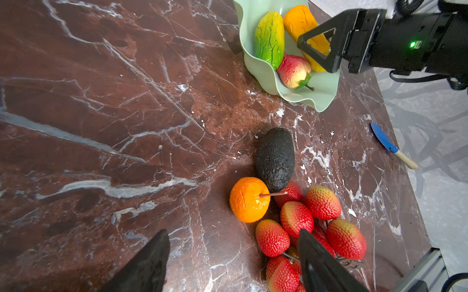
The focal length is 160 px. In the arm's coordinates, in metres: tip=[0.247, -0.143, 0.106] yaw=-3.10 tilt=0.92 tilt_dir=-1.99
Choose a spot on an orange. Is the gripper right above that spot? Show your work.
Orange: at (249, 199)
Spot straight below the gripper: (184, 224)
Offset right in the image ≈ 0.057 m
Offset up in the image ≈ 0.024 m
Image right, in the arm's axes = (cos(yaw), sin(yaw)) = (cos(-3.10), sin(-3.10)) = (-0.999, -0.042)
Image up, in the arm's axes = (-sin(yaw), cos(yaw)) = (0.042, -0.999)
Move = offset right × image right + offset up × image up = 0.057 × (-0.999, -0.042) + 0.024 × (0.042, -0.999) = (-0.056, -0.026) m
Goal = tip + move = (0.247, -0.143) + (-0.056, -0.026) = (0.191, -0.169) m
Distance to move = √((-0.056)² + (-0.026)²) = 0.062 m
Lined up (within 0.02 m)? 0.062 ≥ 0.02, so no
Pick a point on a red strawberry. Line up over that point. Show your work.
Red strawberry: at (293, 71)
Spot straight below the gripper: (184, 224)
Offset right in the image ≈ 0.157 m
Offset up in the image ≈ 0.225 m
Image right, in the arm's axes = (cos(yaw), sin(yaw)) = (cos(-3.10), sin(-3.10)) = (-0.999, -0.042)
Image up, in the arm's axes = (-sin(yaw), cos(yaw)) = (0.042, -0.999)
Move = offset right × image right + offset up × image up = 0.157 × (-0.999, -0.042) + 0.225 × (0.042, -0.999) = (-0.147, -0.231) m
Goal = tip + move = (0.247, -0.143) + (-0.147, -0.231) = (0.100, -0.374) m
Distance to move = √((-0.147)² + (-0.231)²) = 0.274 m
Lined up already (within 0.02 m)? 0.274 ≥ 0.02, so no
